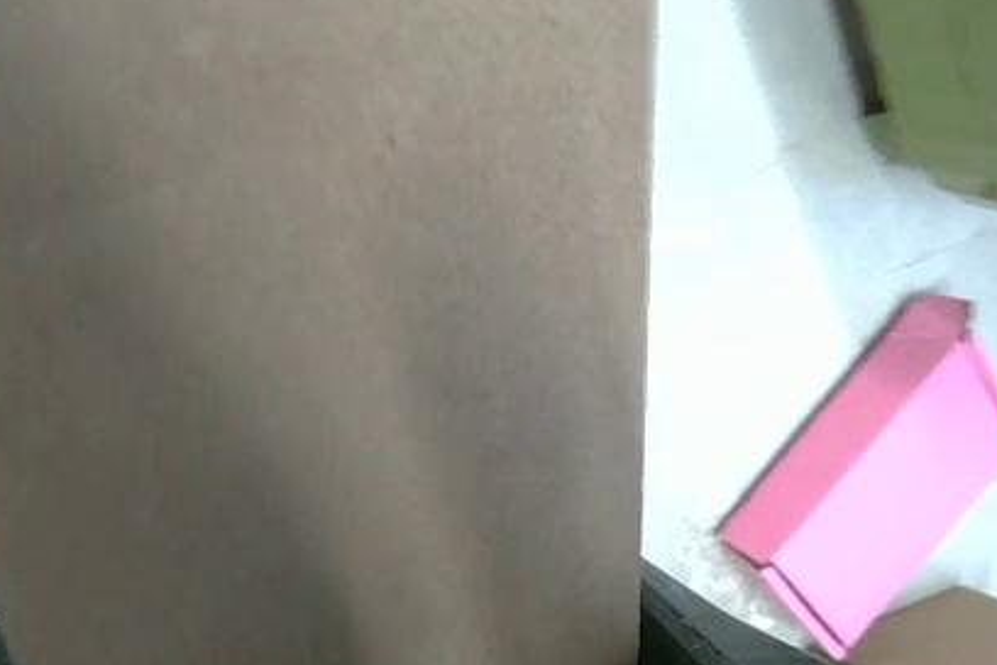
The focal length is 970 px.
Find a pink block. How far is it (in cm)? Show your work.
Location: (851, 512)
Edge pixels: (778, 598), (982, 354)
Apparent size = √((982 - 778)² + (598 - 354)²) = 318 px
Actual size ≈ 12.9 cm
Depth = focal length × actual size / apparent size = 970 × 12.9 / 318 = 39.3 cm
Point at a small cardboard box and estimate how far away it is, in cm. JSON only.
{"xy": [964, 656], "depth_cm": 42.8}
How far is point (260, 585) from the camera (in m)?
0.081
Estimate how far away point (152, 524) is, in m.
0.076
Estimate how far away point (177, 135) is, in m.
0.065
